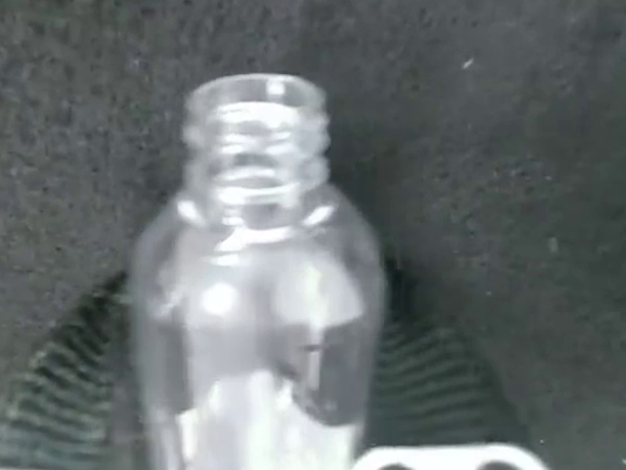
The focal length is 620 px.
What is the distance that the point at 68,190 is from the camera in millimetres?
115

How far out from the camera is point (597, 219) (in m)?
0.119

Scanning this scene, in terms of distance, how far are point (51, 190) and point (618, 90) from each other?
10.1 cm

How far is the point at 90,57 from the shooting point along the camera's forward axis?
10.1cm

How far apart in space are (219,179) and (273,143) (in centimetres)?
1.1

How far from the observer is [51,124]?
108mm

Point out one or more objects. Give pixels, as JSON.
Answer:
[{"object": "uncapped clear bottle", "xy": [253, 287]}]

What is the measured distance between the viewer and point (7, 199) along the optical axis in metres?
0.117

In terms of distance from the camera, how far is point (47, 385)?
0.304ft

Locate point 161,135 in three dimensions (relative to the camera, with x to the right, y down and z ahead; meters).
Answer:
(-0.027, -0.018, 0.109)

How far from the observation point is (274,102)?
4.02 inches

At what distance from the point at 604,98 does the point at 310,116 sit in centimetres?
4.8

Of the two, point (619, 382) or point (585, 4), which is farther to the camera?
point (619, 382)

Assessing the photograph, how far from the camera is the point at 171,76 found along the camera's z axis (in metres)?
0.103

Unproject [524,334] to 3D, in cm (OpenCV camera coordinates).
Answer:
(4.3, 2.0, 13.4)

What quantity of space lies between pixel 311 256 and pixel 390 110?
2.9 cm

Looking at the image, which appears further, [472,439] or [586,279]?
[586,279]
